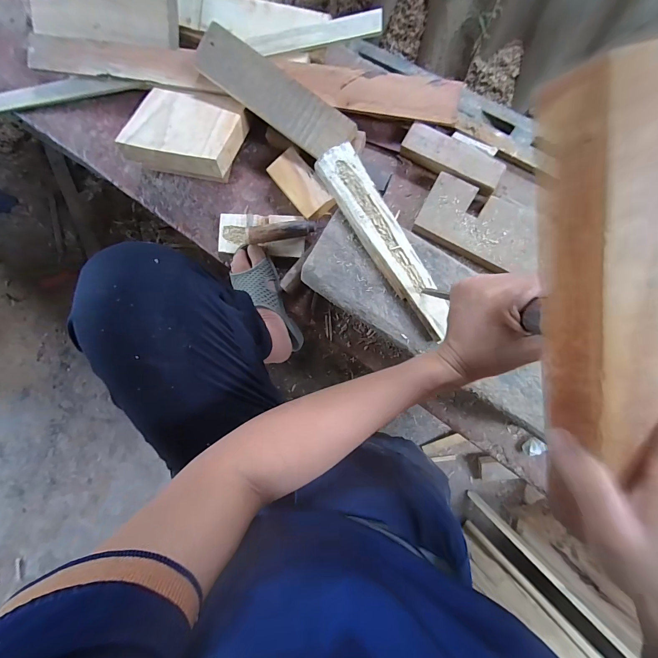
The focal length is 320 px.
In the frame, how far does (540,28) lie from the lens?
87.3cm

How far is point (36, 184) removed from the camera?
138.1cm

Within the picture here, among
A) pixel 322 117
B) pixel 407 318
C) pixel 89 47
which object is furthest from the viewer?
pixel 89 47

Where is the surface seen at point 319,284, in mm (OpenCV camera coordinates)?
(-15, -68, 500)

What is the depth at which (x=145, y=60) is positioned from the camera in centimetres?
62.4

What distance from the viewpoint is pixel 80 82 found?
0.697 m

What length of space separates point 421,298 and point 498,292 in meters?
0.207

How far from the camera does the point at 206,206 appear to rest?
2.216 ft

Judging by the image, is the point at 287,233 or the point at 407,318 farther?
the point at 287,233

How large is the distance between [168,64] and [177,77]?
0.025 metres

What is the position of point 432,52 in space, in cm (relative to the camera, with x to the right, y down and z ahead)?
(30.4, -81.3, 95.5)

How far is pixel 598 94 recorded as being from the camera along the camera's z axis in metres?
0.134

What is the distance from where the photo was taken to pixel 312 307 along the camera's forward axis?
634mm

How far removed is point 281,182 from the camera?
2.003ft

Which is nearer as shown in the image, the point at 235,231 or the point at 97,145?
the point at 235,231

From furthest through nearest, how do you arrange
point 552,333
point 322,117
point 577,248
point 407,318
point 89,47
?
point 89,47 > point 322,117 > point 407,318 > point 552,333 > point 577,248

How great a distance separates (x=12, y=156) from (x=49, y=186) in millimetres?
360

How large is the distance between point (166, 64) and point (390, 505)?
828 millimetres

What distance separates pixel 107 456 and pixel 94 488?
130mm

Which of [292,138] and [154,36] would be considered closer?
[292,138]

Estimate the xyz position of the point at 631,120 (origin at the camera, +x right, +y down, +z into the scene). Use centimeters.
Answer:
(12.4, -8.6, 13.4)

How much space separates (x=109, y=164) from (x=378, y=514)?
853 mm

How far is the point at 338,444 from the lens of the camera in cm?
27.0
